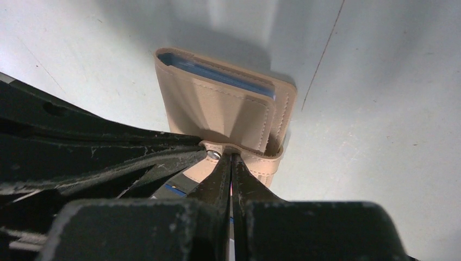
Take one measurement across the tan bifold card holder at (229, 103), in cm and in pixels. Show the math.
Physical span ≈ 7.5 cm
Edge pixels: (165, 110), (283, 138)
Span in pixels = sqrt((283 - 165)^2 + (138 - 110)^2) = 121 px
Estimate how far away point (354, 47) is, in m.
0.087
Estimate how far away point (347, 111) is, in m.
0.107
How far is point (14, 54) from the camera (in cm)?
23.7
